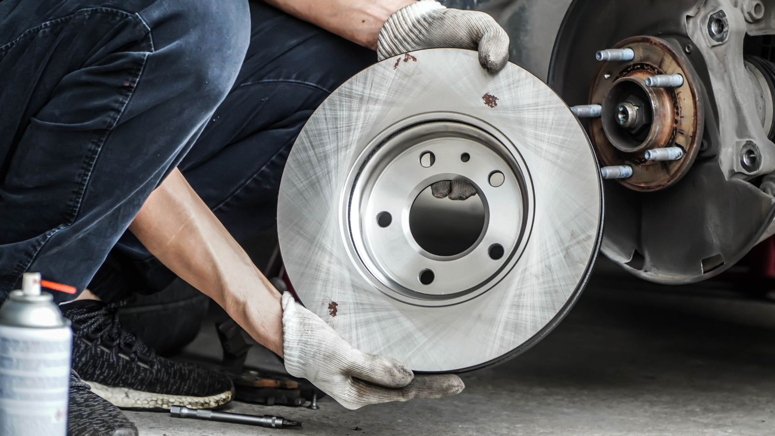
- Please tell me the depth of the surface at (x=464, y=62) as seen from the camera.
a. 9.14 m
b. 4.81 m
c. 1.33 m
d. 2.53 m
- c
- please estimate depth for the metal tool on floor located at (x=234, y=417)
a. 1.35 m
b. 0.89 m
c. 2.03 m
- a
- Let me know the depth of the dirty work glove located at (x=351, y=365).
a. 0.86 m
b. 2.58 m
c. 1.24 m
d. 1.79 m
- c
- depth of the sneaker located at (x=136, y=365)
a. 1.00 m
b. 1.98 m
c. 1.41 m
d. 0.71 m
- c
